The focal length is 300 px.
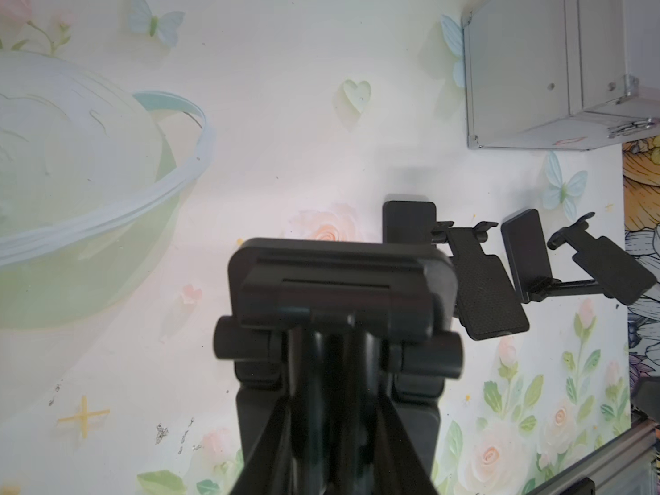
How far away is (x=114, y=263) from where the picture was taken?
0.256 meters

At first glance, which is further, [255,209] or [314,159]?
[314,159]

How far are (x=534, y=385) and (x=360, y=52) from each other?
0.499m

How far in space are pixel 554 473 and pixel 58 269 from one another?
0.697m

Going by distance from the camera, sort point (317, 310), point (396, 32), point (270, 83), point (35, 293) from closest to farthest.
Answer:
point (317, 310)
point (35, 293)
point (270, 83)
point (396, 32)

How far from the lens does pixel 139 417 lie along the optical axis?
266mm

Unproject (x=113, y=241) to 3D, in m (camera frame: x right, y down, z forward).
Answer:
(-0.181, -0.004, 0.255)

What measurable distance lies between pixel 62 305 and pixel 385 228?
302 mm

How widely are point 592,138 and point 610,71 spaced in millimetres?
174

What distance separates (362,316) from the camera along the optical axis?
78mm

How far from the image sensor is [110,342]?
0.256 m

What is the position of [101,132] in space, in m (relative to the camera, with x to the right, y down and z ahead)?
(-0.189, -0.089, 0.251)

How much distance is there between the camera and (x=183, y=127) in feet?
0.894

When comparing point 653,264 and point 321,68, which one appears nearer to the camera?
point 321,68

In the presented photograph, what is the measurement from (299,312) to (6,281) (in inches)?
11.11

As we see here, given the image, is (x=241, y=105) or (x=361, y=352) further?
(x=241, y=105)

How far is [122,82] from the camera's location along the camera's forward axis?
0.839 ft

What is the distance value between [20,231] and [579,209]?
690 millimetres

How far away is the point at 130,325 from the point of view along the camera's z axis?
0.261 m

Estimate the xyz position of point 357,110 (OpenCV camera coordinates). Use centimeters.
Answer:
(3.1, -14.4, 33.4)

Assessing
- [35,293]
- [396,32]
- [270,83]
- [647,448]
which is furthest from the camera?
[647,448]

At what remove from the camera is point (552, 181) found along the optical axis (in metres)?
0.452

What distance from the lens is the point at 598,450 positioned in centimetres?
51.0
